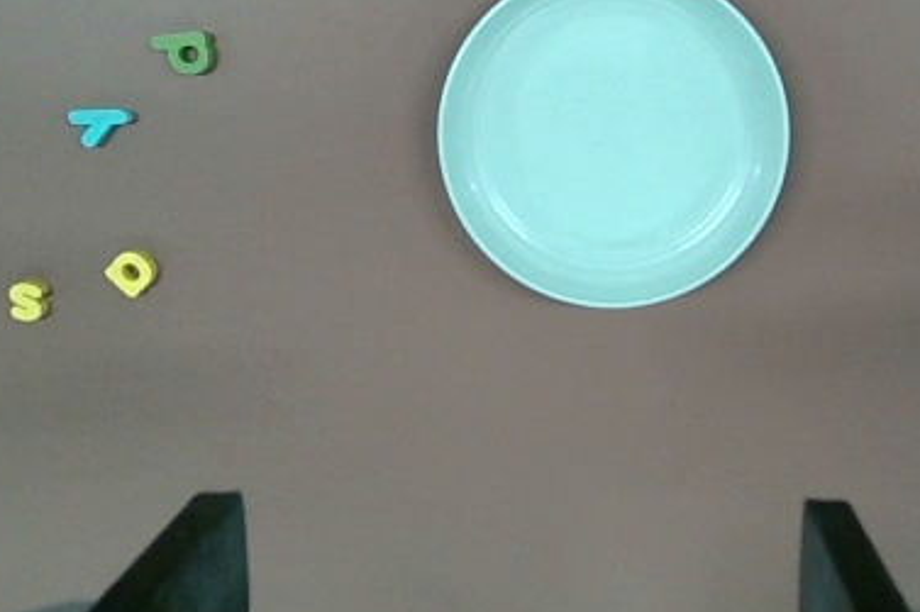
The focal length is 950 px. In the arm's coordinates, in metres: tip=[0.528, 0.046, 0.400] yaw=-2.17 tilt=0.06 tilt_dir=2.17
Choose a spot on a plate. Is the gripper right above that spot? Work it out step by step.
Plate: at (613, 123)
Where the gripper would land: (583, 164)
Error right in the image ≈ 0.018 m
Error up in the image ≈ 0.025 m
Image right, in the arm's axes = (cos(yaw), sin(yaw)) = (cos(-2.17), sin(-2.17)) = (-0.564, -0.826)
Image up, in the arm's axes = (-sin(yaw), cos(yaw)) = (0.826, -0.564)
Move = error right * image right + error up * image up = 0.018 * (-0.564, -0.826) + 0.025 * (0.826, -0.564) = (0.010, -0.029) m
New position = tip + move = (0.528, 0.046) + (0.010, -0.029) = (0.538, 0.017) m
Length of the move = sqrt(0.010^2 + (-0.029)^2) = 0.031 m
Lined up (within 0.02 m)? 0.031 >= 0.02, so no
